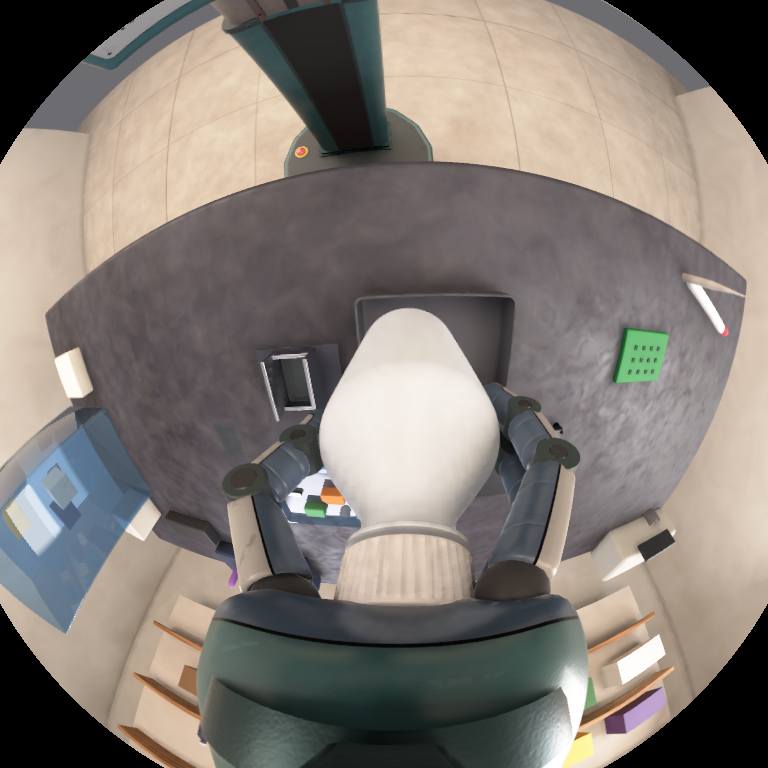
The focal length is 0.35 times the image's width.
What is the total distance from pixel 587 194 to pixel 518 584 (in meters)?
0.428

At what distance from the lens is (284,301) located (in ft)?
1.019

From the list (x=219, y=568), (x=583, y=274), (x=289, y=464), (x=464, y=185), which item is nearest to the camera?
(x=289, y=464)

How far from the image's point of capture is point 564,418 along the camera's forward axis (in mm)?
372

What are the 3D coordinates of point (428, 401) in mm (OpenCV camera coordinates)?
(13, 5, 75)

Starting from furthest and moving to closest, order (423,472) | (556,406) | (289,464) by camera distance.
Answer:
(556,406), (289,464), (423,472)

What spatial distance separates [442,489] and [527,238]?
328mm

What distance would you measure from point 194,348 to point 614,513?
43.01 inches

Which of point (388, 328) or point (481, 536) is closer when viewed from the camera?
point (388, 328)

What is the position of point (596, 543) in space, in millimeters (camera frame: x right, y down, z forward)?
(735, 552, 595)

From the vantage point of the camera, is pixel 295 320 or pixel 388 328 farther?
pixel 295 320

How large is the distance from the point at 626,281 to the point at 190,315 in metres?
0.664

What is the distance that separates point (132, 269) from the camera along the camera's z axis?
279 mm

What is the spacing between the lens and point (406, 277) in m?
0.294

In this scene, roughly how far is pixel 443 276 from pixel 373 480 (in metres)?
0.280

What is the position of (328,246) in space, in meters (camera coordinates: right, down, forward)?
(-0.065, -0.161, 0.280)

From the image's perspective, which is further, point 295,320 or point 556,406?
point 556,406

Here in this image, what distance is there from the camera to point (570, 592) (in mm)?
1316

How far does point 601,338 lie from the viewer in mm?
308

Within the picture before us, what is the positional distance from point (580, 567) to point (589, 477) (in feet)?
7.106

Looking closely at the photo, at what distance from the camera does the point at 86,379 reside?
36.5cm

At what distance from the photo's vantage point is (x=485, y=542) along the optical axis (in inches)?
20.98

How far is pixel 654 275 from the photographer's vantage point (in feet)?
0.820
